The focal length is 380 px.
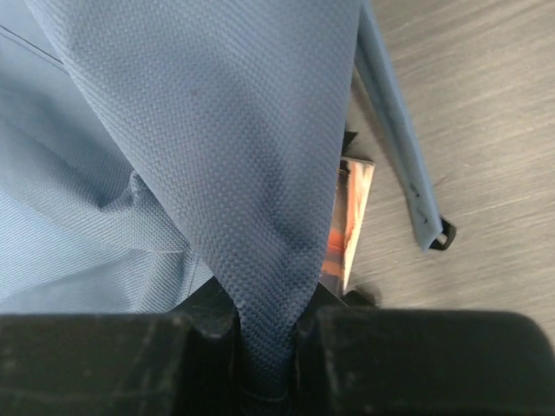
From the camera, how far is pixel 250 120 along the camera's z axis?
8.9cm

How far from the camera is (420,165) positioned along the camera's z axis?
280 mm

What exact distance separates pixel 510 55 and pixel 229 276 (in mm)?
278

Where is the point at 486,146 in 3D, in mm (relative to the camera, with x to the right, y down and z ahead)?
(158, -46, 283)

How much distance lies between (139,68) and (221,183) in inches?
1.38

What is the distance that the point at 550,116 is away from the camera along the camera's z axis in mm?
268

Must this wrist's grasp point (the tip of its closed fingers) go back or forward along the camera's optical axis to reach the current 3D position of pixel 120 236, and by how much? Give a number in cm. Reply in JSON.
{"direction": "forward", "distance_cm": 2.3}

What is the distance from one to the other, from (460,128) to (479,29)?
0.069 metres

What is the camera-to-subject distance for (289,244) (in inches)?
3.37

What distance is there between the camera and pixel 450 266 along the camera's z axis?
12.48 inches

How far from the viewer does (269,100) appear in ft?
0.294

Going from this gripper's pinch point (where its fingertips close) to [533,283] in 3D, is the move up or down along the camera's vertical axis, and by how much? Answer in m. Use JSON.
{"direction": "down", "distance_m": 0.045}

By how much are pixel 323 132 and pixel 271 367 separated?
5.4 centimetres

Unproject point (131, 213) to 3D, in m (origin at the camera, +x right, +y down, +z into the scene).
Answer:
(-0.066, 0.003, 0.170)

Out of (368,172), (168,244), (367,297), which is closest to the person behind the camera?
(168,244)

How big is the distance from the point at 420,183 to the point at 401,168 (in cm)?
2.0

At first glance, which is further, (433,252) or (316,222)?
(433,252)

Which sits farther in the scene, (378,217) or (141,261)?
(378,217)

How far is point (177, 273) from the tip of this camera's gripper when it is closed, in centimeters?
5.1

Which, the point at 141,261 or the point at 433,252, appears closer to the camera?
the point at 141,261

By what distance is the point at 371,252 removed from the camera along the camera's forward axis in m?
0.326

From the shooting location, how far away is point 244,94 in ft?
0.296

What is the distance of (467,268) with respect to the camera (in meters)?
0.315

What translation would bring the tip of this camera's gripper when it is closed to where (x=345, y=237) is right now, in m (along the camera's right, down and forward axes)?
(0.059, 0.007, 0.157)

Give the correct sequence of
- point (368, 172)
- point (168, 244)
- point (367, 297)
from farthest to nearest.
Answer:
point (367, 297) > point (368, 172) > point (168, 244)

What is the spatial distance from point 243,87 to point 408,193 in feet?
0.787

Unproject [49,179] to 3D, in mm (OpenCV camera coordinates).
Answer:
(-111, -14, 181)
